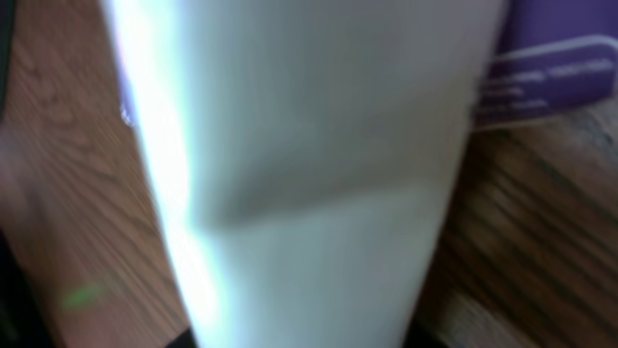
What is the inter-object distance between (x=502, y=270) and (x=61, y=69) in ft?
0.955

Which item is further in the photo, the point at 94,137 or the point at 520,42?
the point at 94,137

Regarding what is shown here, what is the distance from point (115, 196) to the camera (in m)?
0.204

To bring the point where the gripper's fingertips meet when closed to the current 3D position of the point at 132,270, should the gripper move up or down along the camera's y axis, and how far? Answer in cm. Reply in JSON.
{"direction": "down", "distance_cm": 2.8}

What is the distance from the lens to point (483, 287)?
0.315 ft

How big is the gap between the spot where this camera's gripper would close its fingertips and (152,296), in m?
0.143

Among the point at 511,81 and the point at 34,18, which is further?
the point at 34,18

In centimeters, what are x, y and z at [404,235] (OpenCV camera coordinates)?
(2.6, 1.7, 8.5)

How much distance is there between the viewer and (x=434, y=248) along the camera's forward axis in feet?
0.332

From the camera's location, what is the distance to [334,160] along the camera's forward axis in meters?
0.081

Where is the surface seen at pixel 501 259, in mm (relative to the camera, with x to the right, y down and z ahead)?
(58, 26, 93)

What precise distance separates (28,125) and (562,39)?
35.8 centimetres

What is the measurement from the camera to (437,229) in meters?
0.099

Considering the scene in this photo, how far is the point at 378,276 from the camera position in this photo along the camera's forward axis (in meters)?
0.079

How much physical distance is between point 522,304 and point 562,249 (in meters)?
0.020

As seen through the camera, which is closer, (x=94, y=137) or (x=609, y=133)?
(x=609, y=133)

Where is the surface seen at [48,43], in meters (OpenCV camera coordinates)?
(-0.192, -0.097, 0.232)

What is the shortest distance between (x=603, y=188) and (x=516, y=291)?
0.036 metres

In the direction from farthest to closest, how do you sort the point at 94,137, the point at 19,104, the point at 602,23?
the point at 19,104 → the point at 94,137 → the point at 602,23

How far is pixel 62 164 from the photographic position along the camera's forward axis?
0.788ft

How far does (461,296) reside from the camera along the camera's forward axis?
100 mm

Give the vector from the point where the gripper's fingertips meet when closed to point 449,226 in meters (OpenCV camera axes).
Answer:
(0.046, -0.018, 0.005)

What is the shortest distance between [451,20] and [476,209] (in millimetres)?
54

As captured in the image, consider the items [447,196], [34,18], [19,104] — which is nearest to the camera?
[447,196]

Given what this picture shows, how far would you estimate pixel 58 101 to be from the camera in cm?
23.4

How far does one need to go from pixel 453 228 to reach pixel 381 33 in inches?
2.48

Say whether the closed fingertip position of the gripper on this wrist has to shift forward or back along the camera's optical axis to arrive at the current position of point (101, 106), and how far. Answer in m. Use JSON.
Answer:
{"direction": "forward", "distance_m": 0.107}
